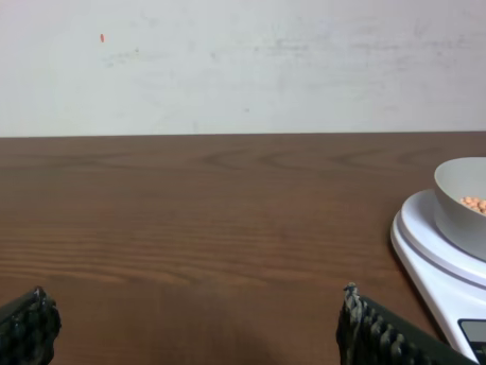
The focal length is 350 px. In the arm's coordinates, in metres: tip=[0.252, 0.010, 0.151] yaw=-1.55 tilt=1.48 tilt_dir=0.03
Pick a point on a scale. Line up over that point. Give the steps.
Scale: pixel (480, 295)
Spot straight below the gripper: below the image
Error right in the image ≈ 0.209 m
Error up in the image ≈ 0.121 m
Image right, in the arm's axes = (cos(yaw), sin(yaw)) = (cos(-1.55), sin(-1.55)) = (0.021, -1.000)
Image up, in the arm's axes = (-sin(yaw), cos(yaw)) = (1.000, 0.021)
Move = error right × image right + error up × image up = 0.209 × (0.021, -1.000) + 0.121 × (1.000, 0.021) = (0.125, -0.206) m
New position = tip + move = (0.252, 0.010) + (0.125, -0.206) = (0.377, -0.196) m
Length of the move = √(0.125² + (-0.206)²) = 0.241 m
Already lined up (within 0.02 m)? 0.241 ≥ 0.02, so no
